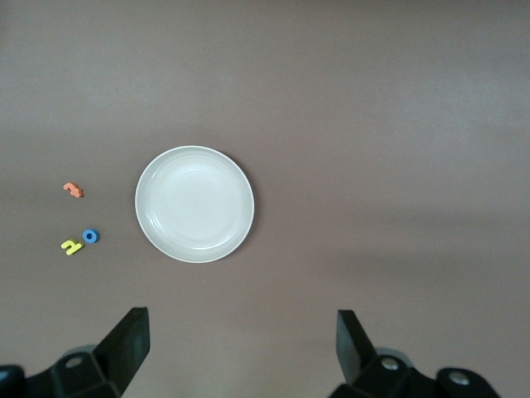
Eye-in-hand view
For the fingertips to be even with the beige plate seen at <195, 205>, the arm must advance 39.2 centimeters.
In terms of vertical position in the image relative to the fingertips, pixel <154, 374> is further down.
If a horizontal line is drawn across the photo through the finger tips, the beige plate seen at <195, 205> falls above it.
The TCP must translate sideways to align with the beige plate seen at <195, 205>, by 10.8 centimeters left.
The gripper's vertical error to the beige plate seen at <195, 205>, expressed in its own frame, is 0.6 centimeters up.
